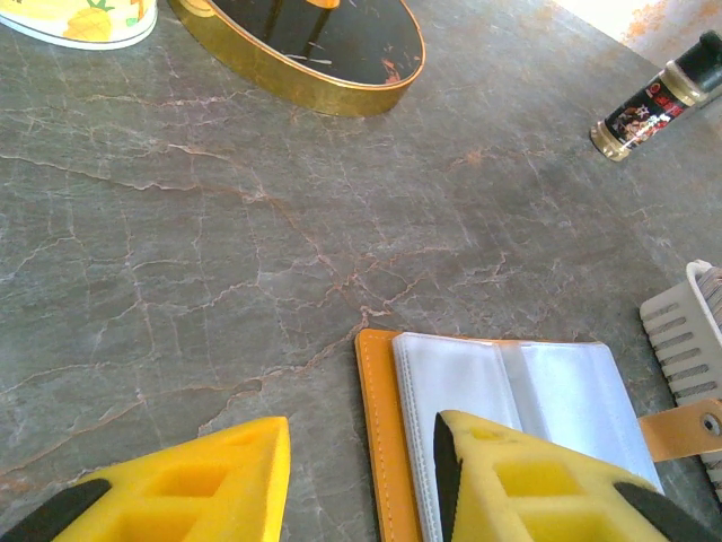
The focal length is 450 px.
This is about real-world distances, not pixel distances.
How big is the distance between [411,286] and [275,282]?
0.215 feet

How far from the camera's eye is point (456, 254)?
0.757 feet

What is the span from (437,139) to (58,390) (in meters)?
0.232

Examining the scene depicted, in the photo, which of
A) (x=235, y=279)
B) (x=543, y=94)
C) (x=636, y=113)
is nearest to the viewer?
(x=235, y=279)

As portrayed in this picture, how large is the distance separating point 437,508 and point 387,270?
98 millimetres

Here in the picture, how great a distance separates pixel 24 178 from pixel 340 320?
0.118 m

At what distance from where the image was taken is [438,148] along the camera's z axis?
10.60 inches

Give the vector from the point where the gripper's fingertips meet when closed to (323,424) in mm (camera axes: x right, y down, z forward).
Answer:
(-12, 18, 60)

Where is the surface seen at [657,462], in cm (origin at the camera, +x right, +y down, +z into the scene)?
(15.7, 9.9, 22.9)

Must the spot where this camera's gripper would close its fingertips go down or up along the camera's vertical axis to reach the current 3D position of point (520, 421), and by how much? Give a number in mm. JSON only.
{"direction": "down", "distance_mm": 28}

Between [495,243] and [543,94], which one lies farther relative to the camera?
[543,94]

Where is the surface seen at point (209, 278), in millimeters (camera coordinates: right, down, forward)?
(-52, 2, 159)

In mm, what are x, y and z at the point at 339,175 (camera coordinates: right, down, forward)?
(-8, -47, 216)

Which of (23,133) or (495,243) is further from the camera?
(495,243)

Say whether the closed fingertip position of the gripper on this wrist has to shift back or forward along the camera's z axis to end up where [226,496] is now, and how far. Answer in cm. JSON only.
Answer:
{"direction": "back", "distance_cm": 3.2}

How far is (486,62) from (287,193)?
0.858 feet

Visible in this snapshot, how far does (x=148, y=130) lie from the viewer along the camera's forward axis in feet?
0.576

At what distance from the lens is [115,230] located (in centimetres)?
15.0

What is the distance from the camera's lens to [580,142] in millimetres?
381

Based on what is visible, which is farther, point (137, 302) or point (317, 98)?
point (317, 98)

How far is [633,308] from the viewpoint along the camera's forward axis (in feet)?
0.957

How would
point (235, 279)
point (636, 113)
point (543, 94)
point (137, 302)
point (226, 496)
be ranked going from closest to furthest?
point (226, 496) → point (137, 302) → point (235, 279) → point (636, 113) → point (543, 94)

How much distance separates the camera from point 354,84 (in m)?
0.223

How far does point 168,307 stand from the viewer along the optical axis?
0.480ft

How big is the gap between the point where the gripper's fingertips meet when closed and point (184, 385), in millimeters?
70

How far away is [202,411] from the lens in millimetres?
137

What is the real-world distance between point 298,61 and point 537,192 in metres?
0.184
